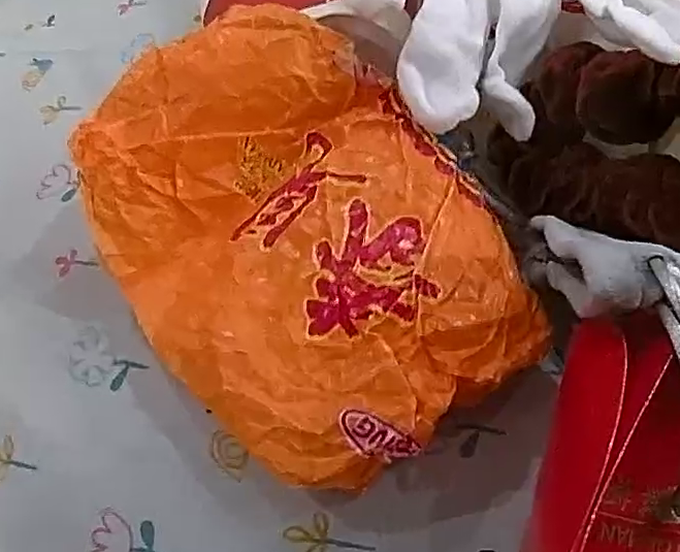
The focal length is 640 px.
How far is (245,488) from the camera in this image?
153mm

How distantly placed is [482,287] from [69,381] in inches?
4.72

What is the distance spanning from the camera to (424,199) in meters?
0.149

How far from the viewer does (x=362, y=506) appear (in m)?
0.147

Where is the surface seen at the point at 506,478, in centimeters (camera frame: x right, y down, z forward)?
(4.0, 5.0, 14.7)

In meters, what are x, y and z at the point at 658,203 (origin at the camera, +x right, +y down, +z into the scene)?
(0.078, -0.021, 0.145)

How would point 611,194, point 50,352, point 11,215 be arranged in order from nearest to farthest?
point 611,194 < point 50,352 < point 11,215

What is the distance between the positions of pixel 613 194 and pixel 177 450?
13.2 centimetres

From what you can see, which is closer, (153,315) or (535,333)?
(535,333)

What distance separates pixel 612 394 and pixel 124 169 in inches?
5.24

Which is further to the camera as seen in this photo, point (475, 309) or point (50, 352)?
point (50, 352)

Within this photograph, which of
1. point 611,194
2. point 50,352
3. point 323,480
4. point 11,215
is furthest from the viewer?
point 11,215

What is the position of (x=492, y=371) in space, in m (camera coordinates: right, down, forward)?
(0.034, 0.021, 0.137)

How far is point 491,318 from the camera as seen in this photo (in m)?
0.138

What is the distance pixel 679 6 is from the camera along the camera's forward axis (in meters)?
0.175

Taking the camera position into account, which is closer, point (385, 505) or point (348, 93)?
point (385, 505)

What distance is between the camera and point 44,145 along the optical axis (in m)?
0.225

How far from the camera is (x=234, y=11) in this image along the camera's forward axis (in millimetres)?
170

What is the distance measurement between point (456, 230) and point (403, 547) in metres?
0.076

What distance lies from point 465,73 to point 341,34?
0.036m

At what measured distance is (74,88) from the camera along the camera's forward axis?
0.786ft

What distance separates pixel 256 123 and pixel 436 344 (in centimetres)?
7.8

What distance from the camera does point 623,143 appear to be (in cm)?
15.6
